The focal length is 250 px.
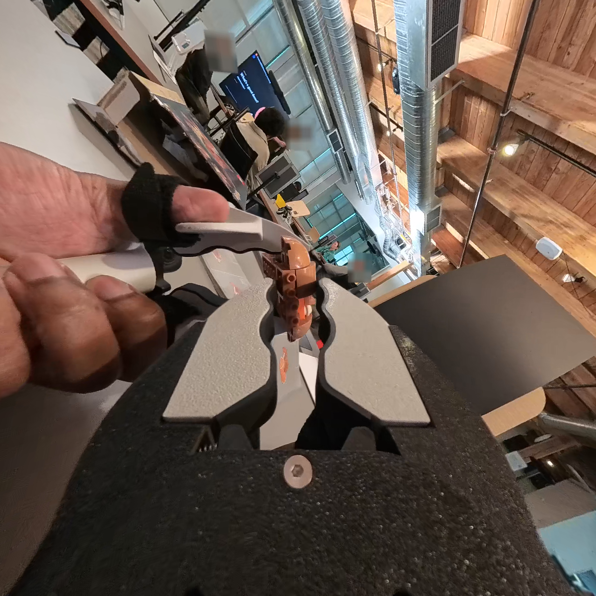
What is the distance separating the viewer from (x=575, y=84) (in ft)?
6.704

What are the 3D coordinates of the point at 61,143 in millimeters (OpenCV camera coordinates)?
(-261, -171, 276)

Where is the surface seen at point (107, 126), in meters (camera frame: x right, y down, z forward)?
(-0.266, -0.238, 0.348)

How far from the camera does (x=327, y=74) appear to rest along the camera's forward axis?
4.661 metres

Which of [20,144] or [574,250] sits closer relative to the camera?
[20,144]

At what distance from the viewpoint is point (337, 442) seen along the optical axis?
0.522ft

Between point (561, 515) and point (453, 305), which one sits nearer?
point (453, 305)

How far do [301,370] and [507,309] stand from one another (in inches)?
19.72

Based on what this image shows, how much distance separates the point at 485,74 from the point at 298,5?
3.512 m

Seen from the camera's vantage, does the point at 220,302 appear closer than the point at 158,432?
No

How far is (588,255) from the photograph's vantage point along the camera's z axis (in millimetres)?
2636

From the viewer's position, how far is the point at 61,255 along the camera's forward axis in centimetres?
11.5

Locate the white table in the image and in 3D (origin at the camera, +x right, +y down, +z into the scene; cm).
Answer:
[38,97], at (-29.7, -23.1, 28.7)

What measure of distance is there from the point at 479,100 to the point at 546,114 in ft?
4.206

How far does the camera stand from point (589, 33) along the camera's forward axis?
1870 millimetres

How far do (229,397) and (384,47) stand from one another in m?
5.411

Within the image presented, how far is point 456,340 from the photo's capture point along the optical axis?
1.788ft

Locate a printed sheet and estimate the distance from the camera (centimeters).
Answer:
(285,364), 40.0 centimeters

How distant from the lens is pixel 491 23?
2.421 m
